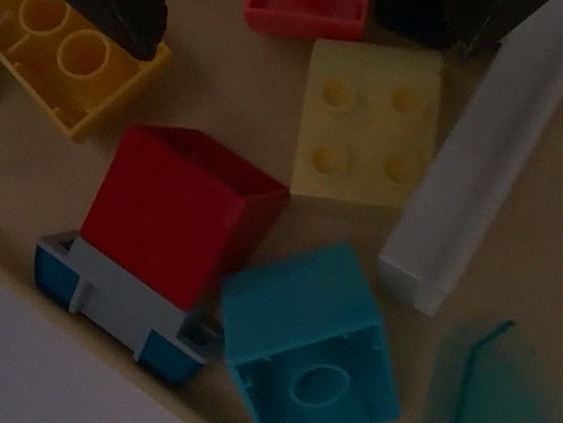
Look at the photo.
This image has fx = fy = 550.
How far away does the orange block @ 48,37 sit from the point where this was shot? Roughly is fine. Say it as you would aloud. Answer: One hundred forty-two millimetres.
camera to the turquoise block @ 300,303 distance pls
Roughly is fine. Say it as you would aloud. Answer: One hundred sixteen millimetres.
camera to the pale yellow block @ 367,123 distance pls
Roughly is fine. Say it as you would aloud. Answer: One hundred thirty millimetres.
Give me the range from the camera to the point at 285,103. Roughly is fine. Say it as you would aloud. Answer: One hundred fifty-five millimetres.
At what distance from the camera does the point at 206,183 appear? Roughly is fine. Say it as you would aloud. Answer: One hundred nineteen millimetres.
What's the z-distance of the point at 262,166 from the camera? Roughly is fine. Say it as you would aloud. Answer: One hundred fifty-two millimetres.
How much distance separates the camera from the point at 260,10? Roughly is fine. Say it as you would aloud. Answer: One hundred forty-five millimetres.
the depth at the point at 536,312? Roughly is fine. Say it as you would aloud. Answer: One hundred thirty-five millimetres.
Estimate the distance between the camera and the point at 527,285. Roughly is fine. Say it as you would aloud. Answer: One hundred thirty-seven millimetres.
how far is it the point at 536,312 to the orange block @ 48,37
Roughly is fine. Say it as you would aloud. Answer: One hundred forty-one millimetres.
